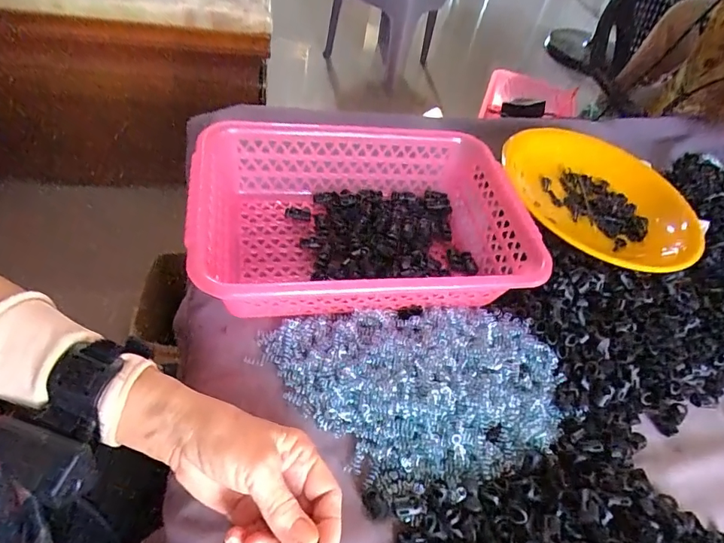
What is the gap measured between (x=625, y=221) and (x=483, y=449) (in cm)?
38.6

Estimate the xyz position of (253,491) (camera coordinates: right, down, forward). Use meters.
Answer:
(-0.064, 0.129, 0.266)

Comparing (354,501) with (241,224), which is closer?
(354,501)

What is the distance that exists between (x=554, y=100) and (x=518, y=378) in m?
0.93

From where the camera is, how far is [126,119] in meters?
0.88

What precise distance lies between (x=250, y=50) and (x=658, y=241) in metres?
0.77

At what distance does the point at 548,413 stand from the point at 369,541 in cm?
17.5

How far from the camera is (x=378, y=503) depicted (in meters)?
0.32

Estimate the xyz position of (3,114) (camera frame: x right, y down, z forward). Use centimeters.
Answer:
(-64.4, -28.1, 81.5)

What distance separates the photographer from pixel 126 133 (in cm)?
89.5

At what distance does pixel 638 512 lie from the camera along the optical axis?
314 mm

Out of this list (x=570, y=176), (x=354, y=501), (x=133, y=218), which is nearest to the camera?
(x=354, y=501)

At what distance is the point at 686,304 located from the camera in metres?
0.47

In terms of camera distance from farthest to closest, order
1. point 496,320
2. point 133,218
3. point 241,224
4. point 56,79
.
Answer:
point 133,218, point 56,79, point 241,224, point 496,320

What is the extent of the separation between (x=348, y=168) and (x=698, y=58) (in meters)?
0.75

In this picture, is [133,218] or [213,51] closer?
[213,51]

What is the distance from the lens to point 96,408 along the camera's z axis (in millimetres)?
284

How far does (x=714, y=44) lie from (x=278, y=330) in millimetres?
888

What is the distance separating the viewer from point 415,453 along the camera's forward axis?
337mm

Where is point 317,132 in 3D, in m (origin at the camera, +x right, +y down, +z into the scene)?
(-0.046, -0.143, 0.475)

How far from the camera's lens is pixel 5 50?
785mm

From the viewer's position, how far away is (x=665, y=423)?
402mm

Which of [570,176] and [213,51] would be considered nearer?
[570,176]
